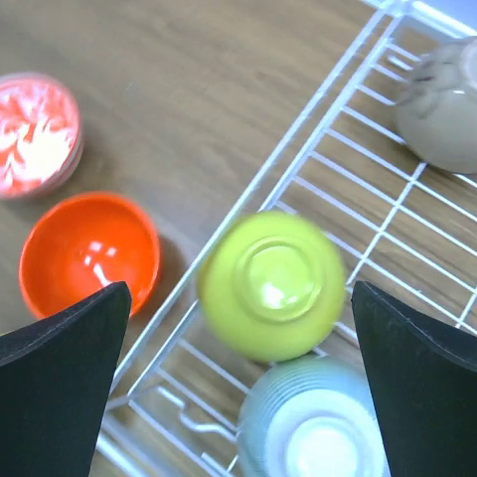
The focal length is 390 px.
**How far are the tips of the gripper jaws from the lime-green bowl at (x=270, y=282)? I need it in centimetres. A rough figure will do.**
9 cm

